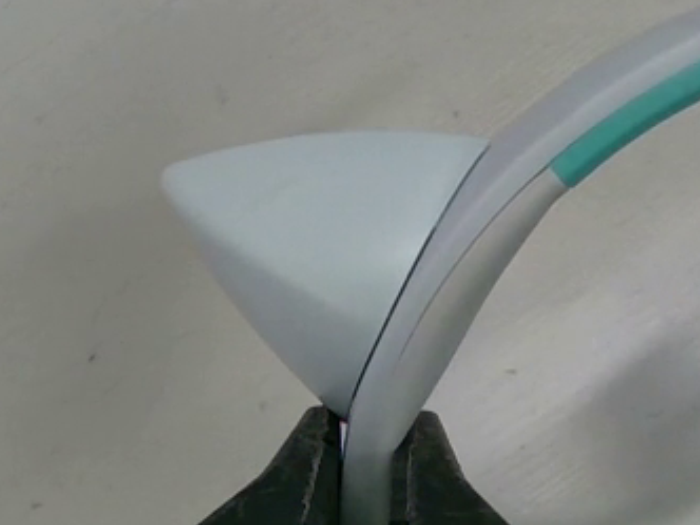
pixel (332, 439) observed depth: 0.126 m
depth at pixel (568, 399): 0.310 m
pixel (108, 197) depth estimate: 0.327 m
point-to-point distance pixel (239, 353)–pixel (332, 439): 0.197 m
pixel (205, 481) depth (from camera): 0.315 m
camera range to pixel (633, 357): 0.310 m
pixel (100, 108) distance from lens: 0.330 m
